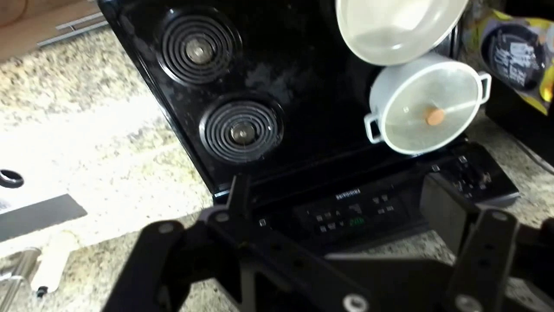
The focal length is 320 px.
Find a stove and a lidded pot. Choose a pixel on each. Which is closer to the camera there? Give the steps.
Stove: at (320, 117), depth ≈ 84.8 cm
Lidded pot: at (417, 104), depth ≈ 74.8 cm
Comparison: 74.8 < 84.8
Closer: lidded pot
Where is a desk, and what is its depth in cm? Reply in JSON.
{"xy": [108, 138], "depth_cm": 84.8}
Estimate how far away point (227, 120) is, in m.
0.81
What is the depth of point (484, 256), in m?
0.09
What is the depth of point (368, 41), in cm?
70.8
